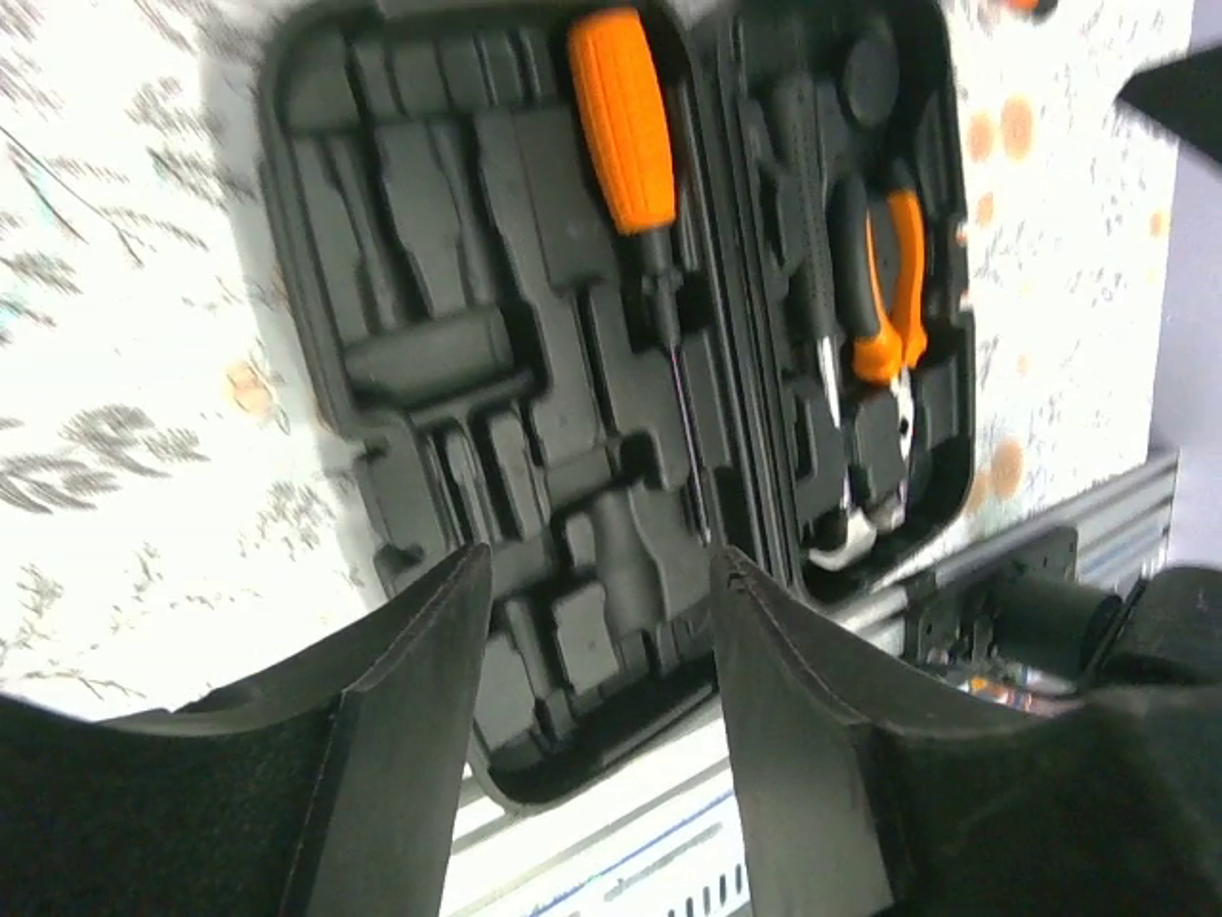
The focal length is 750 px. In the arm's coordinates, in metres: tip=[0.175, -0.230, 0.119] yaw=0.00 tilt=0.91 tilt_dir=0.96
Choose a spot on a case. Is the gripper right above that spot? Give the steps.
Case: pixel (464, 285)
Going straight down, the gripper lands at: (440, 496)
Error right in the image ≈ 0.014 m
Error up in the image ≈ 0.059 m
Image right, in the arm's axes = (cos(yaw), sin(yaw)) = (cos(0.00), sin(0.00)) = (1.000, 0.000)
Image up, in the arm's axes = (-sin(yaw), cos(yaw)) = (0.000, 1.000)
Move = error right × image right + error up × image up = 0.014 × (1.000, 0.000) + 0.059 × (0.000, 1.000) = (0.014, 0.059) m
Target = tip + move = (0.175, -0.230) + (0.014, 0.059) = (0.189, -0.171) m
Length of the move = √(0.014² + 0.059²) = 0.061 m
Lined up (within 0.02 m)? 0.061 ≥ 0.02, so no
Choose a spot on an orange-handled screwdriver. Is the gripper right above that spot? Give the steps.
Orange-handled screwdriver: pixel (621, 109)
Going straight down, the gripper lands at: (440, 496)
Error right in the image ≈ 0.064 m
Error up in the image ≈ 0.114 m
Image right, in the arm's axes = (cos(yaw), sin(yaw)) = (cos(0.00), sin(0.00)) = (1.000, 0.000)
Image up, in the arm's axes = (-sin(yaw), cos(yaw)) = (0.000, 1.000)
Move = error right × image right + error up × image up = 0.064 × (1.000, 0.000) + 0.114 × (0.000, 1.000) = (0.064, 0.114) m
Target = tip + move = (0.175, -0.230) + (0.064, 0.114) = (0.239, -0.116) m
Length of the move = √(0.064² + 0.114²) = 0.131 m
Lined up (within 0.02 m)? 0.131 ≥ 0.02, so no
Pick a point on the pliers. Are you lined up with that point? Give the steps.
Pliers: pixel (884, 325)
Going straight down, the gripper lands at: (440, 496)
Error right in the image ≈ 0.213 m
Error up in the image ≈ 0.051 m
Image right, in the arm's axes = (cos(yaw), sin(yaw)) = (cos(0.00), sin(0.00)) = (1.000, 0.000)
Image up, in the arm's axes = (-sin(yaw), cos(yaw)) = (0.000, 1.000)
Move = error right × image right + error up × image up = 0.213 × (1.000, 0.000) + 0.051 × (0.000, 1.000) = (0.213, 0.051) m
Target = tip + move = (0.175, -0.230) + (0.213, 0.051) = (0.388, -0.179) m
Length of the move = √(0.213² + 0.051²) = 0.219 m
Lined up (within 0.02 m)? 0.219 ≥ 0.02, so no
